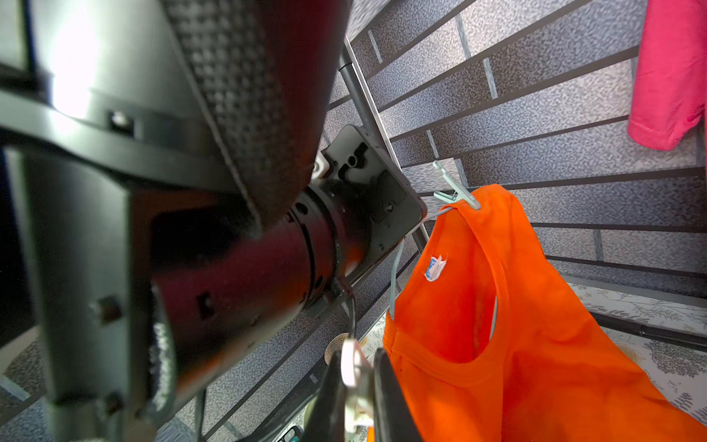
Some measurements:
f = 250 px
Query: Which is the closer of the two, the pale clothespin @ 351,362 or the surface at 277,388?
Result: the pale clothespin @ 351,362
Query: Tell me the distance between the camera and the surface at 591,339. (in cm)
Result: 27.3 cm
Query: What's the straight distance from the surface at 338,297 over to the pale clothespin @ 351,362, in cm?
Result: 3.5 cm
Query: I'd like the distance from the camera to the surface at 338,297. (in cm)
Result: 11.3 cm
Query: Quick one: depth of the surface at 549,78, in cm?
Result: 41.7 cm
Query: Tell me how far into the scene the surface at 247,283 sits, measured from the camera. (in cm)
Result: 6.5 cm
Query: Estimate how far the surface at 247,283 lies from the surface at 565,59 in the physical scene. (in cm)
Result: 54.9 cm
